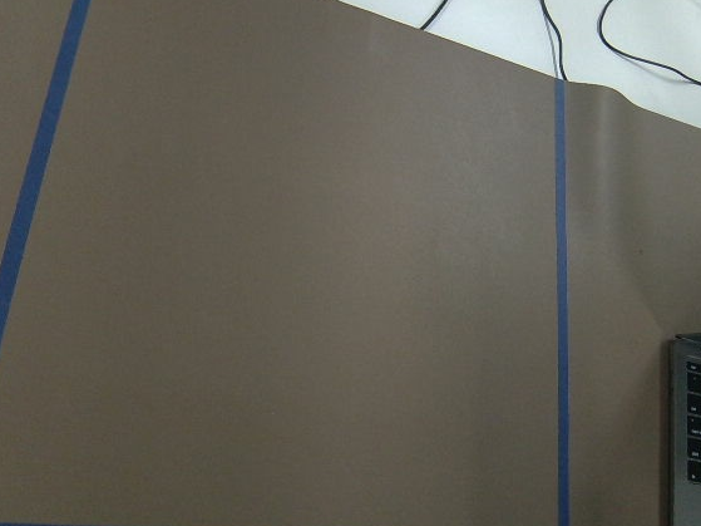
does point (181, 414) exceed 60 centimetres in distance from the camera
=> nope
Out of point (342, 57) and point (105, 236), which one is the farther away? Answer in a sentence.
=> That's point (342, 57).
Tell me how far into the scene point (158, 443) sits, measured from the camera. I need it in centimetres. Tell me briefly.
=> Estimated at 35.3 centimetres.
